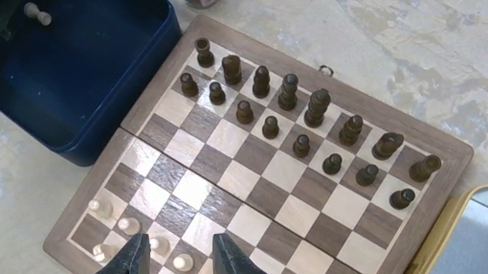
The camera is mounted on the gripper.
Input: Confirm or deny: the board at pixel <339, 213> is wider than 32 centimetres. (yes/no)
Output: no
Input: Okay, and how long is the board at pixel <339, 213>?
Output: Somewhere around 28.4 centimetres.
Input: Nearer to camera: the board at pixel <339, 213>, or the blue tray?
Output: The board is nearer the lens.
